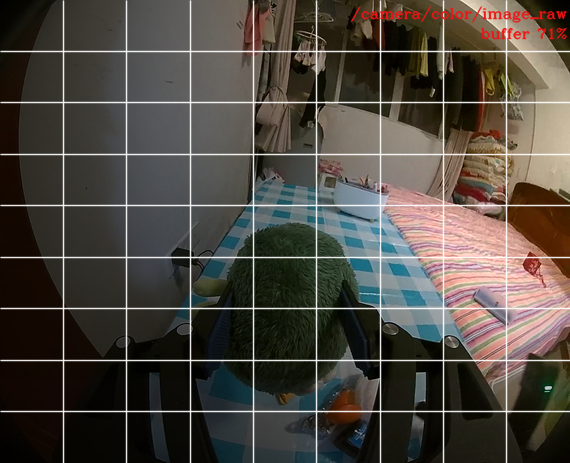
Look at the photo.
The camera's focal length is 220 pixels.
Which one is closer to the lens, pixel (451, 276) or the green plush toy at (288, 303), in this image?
the green plush toy at (288, 303)
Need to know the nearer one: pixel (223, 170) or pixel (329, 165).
pixel (223, 170)
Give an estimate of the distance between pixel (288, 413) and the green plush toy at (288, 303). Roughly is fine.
~9 inches
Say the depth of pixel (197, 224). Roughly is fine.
~32 inches
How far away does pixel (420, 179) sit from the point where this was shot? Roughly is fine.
~100 inches
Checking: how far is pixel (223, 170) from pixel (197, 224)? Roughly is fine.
~14 inches
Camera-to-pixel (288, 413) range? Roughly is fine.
~8 inches
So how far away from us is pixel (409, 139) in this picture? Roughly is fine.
~92 inches
